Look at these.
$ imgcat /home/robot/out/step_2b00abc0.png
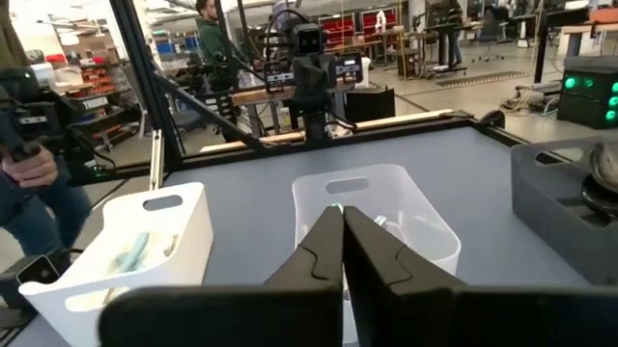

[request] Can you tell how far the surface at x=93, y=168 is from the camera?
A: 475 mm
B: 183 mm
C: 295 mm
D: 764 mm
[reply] D
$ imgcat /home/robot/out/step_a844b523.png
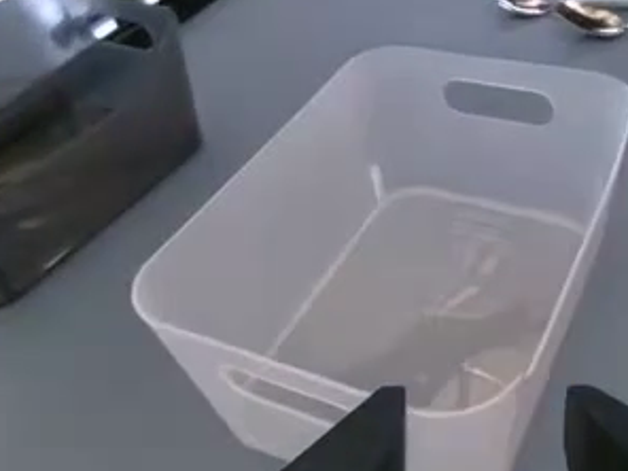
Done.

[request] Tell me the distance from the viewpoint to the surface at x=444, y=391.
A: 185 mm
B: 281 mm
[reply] B
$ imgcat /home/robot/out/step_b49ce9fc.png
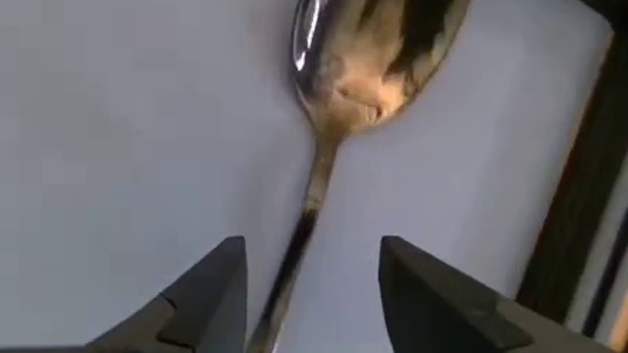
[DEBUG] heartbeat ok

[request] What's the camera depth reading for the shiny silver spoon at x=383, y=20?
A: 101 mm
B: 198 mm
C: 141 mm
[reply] C
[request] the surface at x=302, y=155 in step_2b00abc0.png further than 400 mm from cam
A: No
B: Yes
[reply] B
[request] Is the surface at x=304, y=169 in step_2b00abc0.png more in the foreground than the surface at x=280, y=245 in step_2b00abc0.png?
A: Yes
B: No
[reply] B
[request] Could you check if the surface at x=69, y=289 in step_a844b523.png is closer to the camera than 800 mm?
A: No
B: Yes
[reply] B
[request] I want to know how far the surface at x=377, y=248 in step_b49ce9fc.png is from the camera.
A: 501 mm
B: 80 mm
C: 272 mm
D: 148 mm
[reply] D
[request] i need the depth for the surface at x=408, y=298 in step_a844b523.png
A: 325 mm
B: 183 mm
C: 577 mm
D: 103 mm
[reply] A
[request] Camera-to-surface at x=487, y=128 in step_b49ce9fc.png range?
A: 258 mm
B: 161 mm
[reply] B
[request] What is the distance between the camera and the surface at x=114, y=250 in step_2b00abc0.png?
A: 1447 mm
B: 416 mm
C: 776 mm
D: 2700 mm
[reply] B
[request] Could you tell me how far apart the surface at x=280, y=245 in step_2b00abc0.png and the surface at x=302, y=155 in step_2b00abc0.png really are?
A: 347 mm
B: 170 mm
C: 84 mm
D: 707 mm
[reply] A
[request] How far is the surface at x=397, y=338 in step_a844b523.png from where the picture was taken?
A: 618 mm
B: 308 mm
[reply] B
